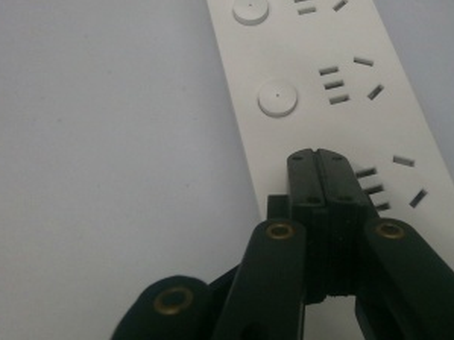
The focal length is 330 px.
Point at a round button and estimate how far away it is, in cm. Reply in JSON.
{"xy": [249, 5], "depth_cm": 13.2}
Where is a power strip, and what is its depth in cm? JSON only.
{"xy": [321, 90], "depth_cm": 12.3}
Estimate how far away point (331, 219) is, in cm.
7.2
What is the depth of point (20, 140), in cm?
15.0
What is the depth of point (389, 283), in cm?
5.8
